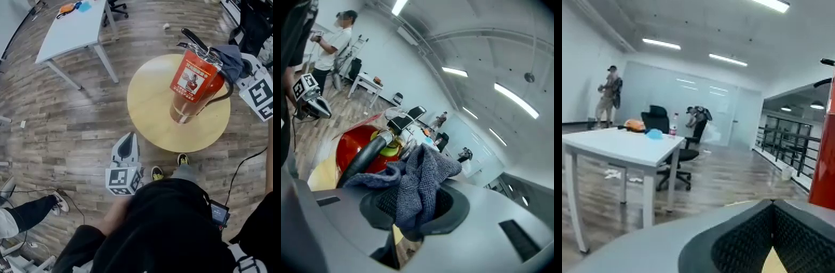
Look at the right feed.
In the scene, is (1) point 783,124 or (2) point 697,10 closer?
(2) point 697,10

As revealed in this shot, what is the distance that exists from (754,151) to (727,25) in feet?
14.167

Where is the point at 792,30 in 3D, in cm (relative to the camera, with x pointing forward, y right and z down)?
(319.5, 218.5, -278.8)

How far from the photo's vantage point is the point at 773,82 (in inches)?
204.99

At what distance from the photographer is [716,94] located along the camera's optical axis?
5.887 meters

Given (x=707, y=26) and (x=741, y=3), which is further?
(x=707, y=26)

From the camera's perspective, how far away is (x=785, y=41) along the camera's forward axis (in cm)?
381.5

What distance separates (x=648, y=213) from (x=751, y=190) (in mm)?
1935

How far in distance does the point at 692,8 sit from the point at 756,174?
4518mm

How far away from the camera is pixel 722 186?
8.418ft

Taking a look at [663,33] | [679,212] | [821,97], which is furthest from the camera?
[663,33]

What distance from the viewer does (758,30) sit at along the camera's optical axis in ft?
12.689

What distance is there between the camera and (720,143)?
5.985 metres

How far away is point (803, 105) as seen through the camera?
496.5 cm

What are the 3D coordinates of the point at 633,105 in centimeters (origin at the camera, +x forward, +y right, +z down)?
(627.3, -239.2, -108.1)

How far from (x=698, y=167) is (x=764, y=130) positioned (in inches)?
122.82

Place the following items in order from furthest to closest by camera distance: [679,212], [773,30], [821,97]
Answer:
[821,97] → [773,30] → [679,212]

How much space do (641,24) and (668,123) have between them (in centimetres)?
483.8

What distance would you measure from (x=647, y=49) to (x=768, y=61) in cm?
467.3

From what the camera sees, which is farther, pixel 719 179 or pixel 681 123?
pixel 681 123

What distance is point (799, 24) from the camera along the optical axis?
9.265 ft

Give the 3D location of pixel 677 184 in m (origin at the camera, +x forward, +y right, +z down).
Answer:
(2.436, -0.308, 0.682)

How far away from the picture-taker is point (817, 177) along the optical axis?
0.797 ft
